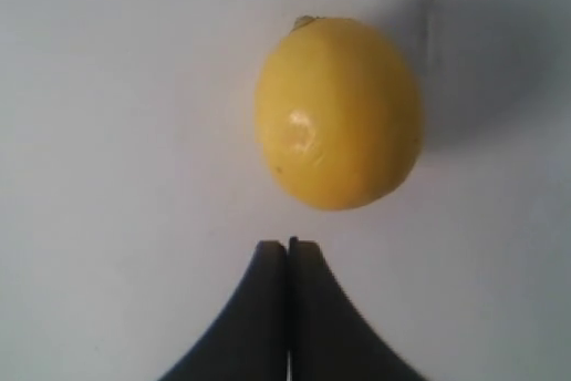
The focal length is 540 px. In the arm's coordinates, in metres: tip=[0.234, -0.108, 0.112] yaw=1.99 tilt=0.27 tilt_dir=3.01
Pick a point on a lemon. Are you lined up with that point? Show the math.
Lemon: pixel (339, 121)
Going straight down, the gripper lands at: (247, 184)
Gap right in the image ≈ 0.023 m
Gap up in the image ≈ 0.030 m
Image right, in the arm's axes = (cos(yaw), sin(yaw)) = (cos(1.99), sin(1.99)) = (-0.407, 0.913)
Image up, in the arm's axes = (-sin(yaw), cos(yaw)) = (-0.913, -0.407)
Move = gap right × image right + gap up × image up = 0.023 × (-0.407, 0.913) + 0.030 × (-0.913, -0.407) = (-0.037, 0.009) m
Target = tip + move = (0.234, -0.108) + (-0.037, 0.009) = (0.197, -0.099) m
Length of the move = √((-0.037)² + 0.009²) = 0.038 m
Lined up (within 0.02 m)? 0.038 ≥ 0.02, so no
